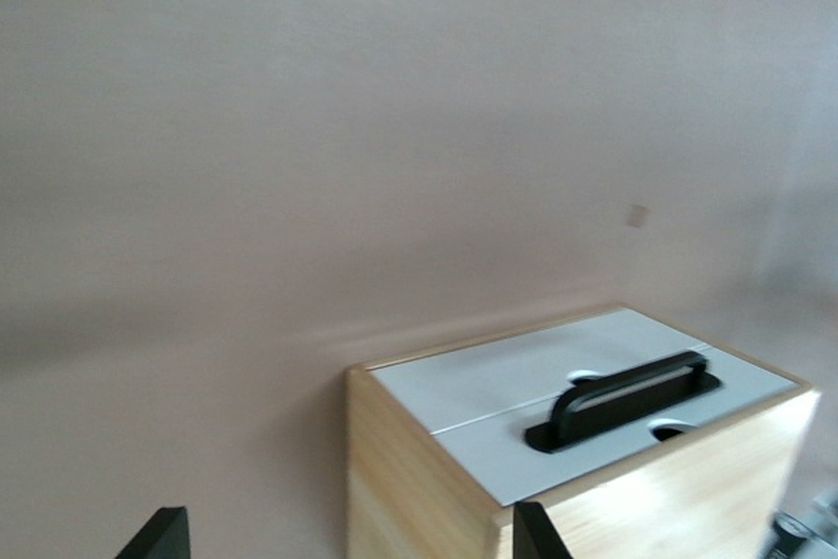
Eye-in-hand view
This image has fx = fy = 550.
is the box located at [672, 512] left of the gripper? Reply YES or NO. NO.
Take the box located at [672, 512] as the reference point: in the frame, is the black handle located at [593, 407] up or down from it? Up.
If I jog the gripper right, will it be heading away from the black handle located at [593, 407]? Reply YES or NO. NO.
